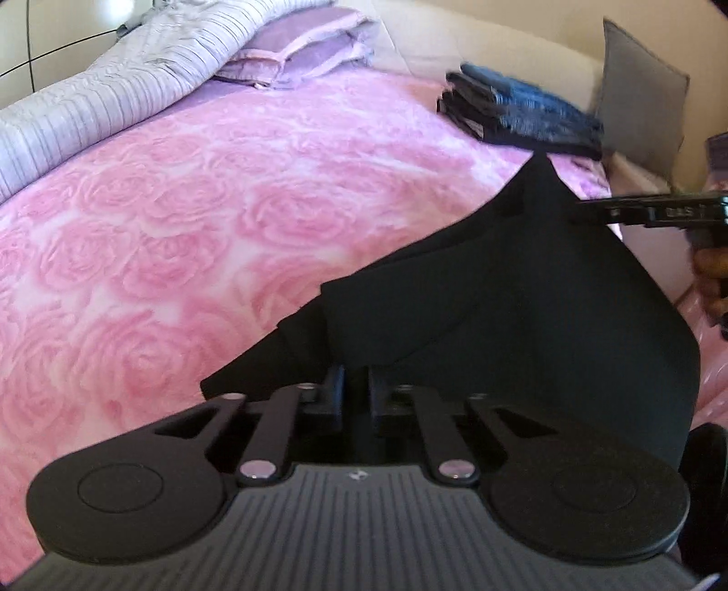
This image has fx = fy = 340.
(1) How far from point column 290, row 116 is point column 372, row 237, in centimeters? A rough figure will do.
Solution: 39 cm
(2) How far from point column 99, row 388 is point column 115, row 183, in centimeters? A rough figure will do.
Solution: 33 cm
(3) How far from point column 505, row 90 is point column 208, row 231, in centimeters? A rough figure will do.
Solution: 57 cm
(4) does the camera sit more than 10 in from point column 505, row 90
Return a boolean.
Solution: true
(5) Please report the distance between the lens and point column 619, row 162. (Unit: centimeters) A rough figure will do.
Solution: 67 cm
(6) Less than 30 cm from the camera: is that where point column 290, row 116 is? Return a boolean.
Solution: false
